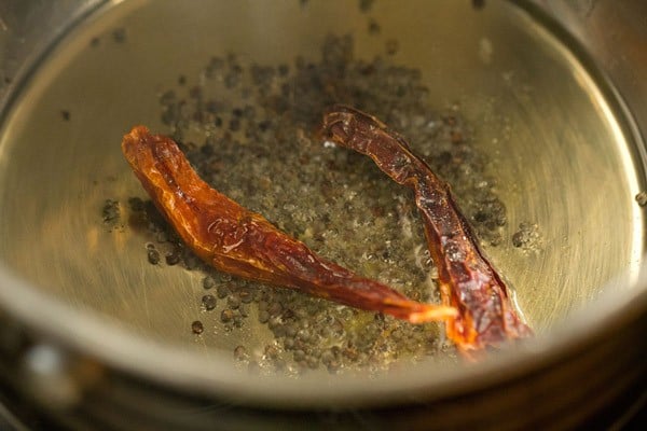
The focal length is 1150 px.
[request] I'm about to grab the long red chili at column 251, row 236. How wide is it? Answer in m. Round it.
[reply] about 0.01 m
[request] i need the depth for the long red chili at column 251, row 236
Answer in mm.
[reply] about 192 mm
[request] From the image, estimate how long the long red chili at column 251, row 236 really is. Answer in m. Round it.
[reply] about 0.06 m
